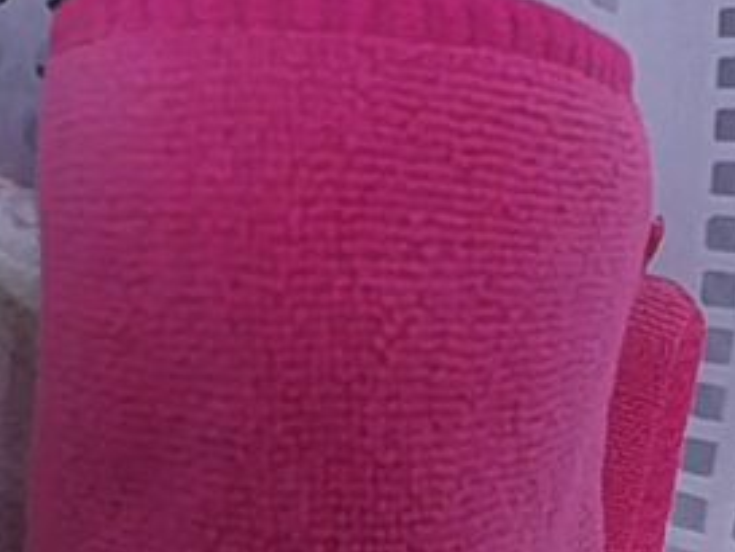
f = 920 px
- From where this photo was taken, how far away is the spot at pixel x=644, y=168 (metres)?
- Around 0.084m.
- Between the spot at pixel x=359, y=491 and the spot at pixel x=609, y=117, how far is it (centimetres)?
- Approximately 3.8cm.
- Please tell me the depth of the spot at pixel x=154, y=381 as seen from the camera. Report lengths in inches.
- Depth: 2.6in.
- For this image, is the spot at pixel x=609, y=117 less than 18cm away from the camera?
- yes
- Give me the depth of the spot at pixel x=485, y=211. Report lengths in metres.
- 0.069m or so.
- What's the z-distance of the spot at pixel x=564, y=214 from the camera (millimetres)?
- It's 73mm away.
